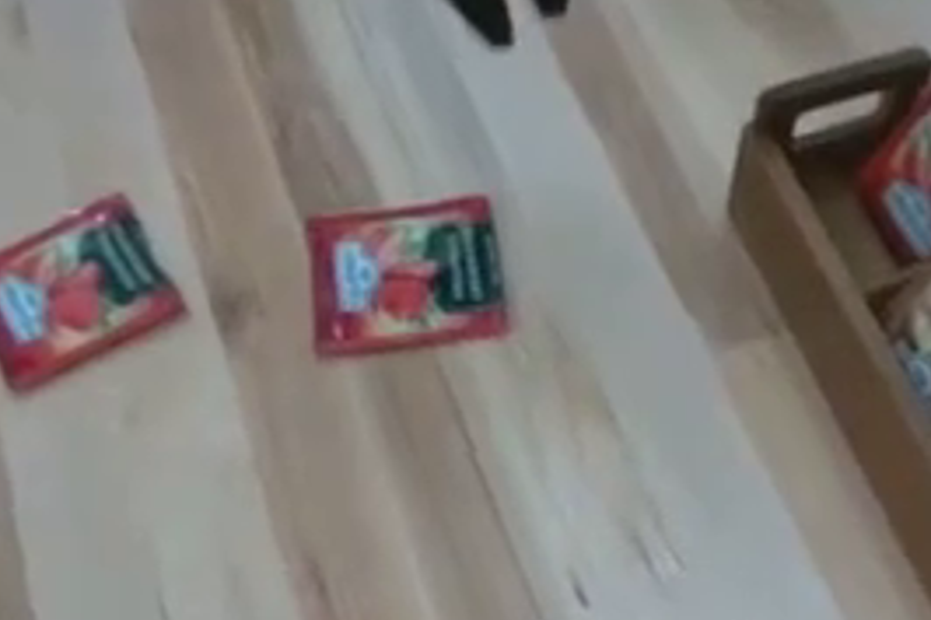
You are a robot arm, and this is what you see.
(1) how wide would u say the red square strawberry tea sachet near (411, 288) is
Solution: 0.074 meters
